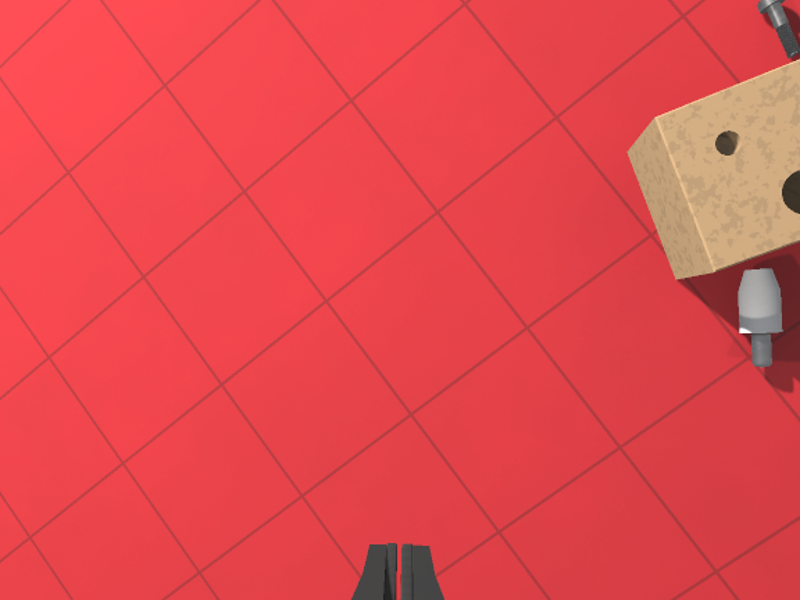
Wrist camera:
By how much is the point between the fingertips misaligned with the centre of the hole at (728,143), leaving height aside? 13.0 cm
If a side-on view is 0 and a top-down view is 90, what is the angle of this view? 81°
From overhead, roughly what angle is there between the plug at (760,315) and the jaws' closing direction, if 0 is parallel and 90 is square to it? 86°
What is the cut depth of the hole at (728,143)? 0.6 cm
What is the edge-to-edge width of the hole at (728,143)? 0.7 cm
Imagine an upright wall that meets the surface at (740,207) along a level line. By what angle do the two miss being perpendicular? 0°
